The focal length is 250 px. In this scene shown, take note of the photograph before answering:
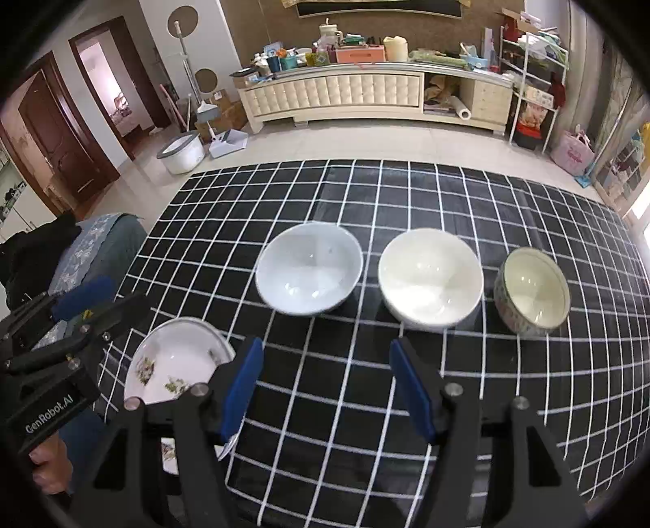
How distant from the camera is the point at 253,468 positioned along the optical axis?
19.9cm

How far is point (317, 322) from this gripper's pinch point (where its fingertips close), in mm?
152

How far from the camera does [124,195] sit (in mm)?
1579

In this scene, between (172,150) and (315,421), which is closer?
(315,421)

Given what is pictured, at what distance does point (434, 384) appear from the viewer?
0.077 metres

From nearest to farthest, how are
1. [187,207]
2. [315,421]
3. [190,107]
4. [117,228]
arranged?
[315,421] < [187,207] < [117,228] < [190,107]

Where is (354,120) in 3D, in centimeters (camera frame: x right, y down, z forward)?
(18.5, -100.8, 137.4)

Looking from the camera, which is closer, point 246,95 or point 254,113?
point 246,95

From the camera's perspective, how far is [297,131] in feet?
4.586

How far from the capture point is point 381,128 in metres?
1.272

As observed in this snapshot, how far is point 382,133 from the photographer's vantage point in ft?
4.084

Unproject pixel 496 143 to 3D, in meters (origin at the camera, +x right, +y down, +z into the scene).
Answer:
(1.056, -0.821, 1.103)

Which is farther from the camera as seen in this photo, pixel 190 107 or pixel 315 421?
pixel 190 107

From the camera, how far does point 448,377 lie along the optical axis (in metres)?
0.223

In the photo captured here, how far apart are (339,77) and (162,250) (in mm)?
1341

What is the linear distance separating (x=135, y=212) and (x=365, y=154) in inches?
61.83

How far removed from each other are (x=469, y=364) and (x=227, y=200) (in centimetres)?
46.5

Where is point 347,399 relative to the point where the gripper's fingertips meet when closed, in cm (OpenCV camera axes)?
(2.1, 9.0, 10.2)

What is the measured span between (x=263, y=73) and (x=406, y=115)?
922mm

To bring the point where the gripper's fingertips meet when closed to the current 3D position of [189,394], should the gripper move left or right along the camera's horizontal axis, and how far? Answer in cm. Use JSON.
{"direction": "left", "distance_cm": 4.7}

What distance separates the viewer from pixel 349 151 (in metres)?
1.182

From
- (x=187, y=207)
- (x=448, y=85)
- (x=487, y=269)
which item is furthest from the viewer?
(x=448, y=85)

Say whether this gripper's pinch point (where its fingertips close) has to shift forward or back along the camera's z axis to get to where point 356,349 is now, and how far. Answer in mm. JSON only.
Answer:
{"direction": "forward", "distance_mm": 128}

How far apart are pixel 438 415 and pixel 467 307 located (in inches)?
6.90

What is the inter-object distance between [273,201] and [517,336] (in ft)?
1.360

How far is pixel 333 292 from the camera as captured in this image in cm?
28.1

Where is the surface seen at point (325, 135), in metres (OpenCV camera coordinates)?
(-0.004, -0.839, 1.313)
